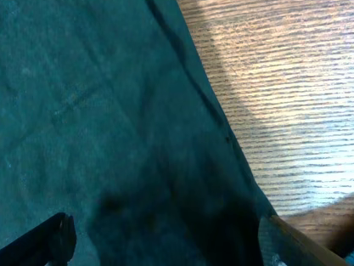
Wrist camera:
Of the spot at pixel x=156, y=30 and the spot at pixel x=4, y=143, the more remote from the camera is the spot at pixel x=4, y=143.
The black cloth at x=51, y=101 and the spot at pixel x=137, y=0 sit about 6.2 cm from each other.
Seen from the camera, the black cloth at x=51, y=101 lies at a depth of 12.9 cm.
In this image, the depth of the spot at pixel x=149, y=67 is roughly 12.0 cm.
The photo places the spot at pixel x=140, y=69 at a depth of 12.0 cm.
